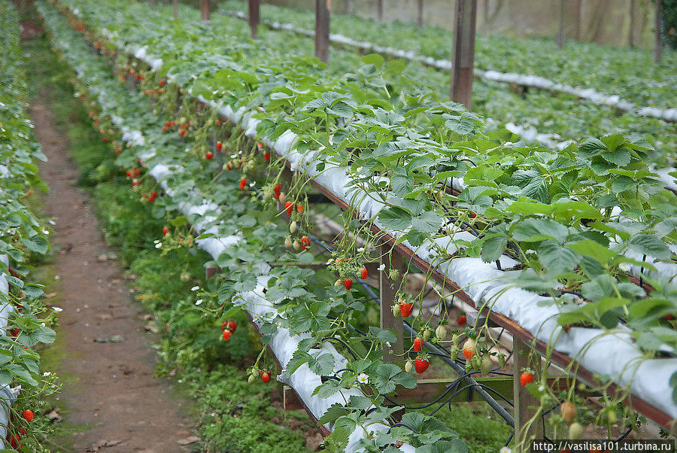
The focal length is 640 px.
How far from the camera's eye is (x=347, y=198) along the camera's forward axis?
289 cm

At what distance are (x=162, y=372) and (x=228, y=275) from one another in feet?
3.01

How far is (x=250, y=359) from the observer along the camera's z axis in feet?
14.3

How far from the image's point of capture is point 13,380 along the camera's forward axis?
255 centimetres

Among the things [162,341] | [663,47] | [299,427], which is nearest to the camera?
[299,427]

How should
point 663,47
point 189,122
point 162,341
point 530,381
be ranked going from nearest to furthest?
point 530,381, point 162,341, point 189,122, point 663,47

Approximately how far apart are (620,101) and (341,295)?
19.8 feet

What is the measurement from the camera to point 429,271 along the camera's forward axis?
7.29ft

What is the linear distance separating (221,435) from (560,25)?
13247 millimetres

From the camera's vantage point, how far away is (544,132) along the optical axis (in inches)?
237

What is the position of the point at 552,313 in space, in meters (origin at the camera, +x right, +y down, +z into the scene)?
(0.56, 0.23, 1.67)

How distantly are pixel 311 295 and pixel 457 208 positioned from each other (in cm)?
98

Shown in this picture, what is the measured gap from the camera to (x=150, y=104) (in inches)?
304

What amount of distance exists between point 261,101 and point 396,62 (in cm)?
90

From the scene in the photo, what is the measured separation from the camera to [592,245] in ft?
5.27

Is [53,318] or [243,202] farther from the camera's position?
[243,202]

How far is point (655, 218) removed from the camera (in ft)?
7.07

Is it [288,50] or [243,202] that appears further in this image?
[288,50]

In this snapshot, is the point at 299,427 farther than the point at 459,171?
Yes

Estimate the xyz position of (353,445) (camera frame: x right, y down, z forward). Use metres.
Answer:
(0.05, 0.82, 2.38)

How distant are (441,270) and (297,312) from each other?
3.26ft

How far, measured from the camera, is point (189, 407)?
153 inches

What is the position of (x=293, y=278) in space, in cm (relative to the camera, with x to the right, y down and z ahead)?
(-22, 26, 321)
